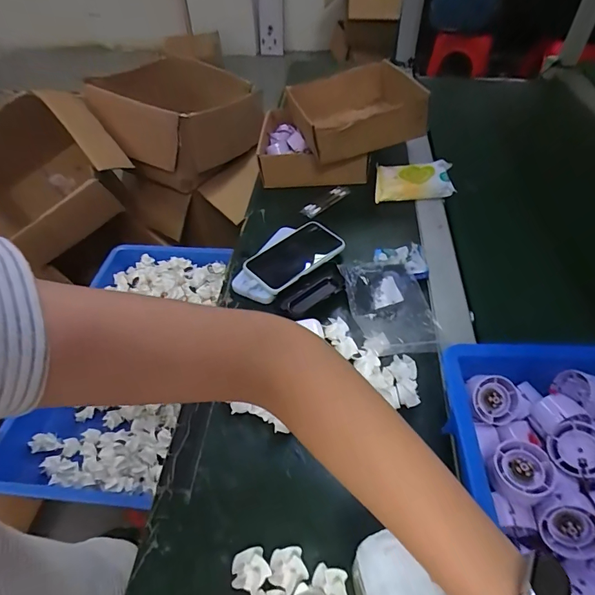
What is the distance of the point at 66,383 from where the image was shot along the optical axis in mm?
204

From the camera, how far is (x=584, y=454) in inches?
13.71

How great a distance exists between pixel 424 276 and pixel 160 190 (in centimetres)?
108.8

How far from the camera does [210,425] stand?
0.443 metres

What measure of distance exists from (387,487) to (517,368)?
0.799 ft

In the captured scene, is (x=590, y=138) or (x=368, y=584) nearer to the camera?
(x=368, y=584)

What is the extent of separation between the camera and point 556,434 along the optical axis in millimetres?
361

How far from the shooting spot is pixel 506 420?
0.376 meters

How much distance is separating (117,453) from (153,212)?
39.16 inches

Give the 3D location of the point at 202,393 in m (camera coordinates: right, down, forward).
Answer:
(-0.060, 0.061, 0.244)

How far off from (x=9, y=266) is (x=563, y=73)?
4.643ft

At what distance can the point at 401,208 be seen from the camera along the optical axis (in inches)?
27.46

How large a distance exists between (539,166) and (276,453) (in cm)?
62.0

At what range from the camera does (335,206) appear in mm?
706

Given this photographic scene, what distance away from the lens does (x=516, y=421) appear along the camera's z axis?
14.82 inches

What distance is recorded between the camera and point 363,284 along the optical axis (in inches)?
21.12

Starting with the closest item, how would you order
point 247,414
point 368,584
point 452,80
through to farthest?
point 368,584 → point 247,414 → point 452,80

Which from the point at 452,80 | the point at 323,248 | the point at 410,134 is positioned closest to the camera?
the point at 323,248

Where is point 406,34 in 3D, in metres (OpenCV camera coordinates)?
(0.320, -0.770, 1.135)

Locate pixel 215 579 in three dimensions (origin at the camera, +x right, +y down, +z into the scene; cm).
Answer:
(-7.4, 25.3, 34.7)

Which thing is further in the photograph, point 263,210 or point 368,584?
point 263,210

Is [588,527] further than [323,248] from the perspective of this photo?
No

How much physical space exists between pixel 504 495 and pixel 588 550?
6.9cm
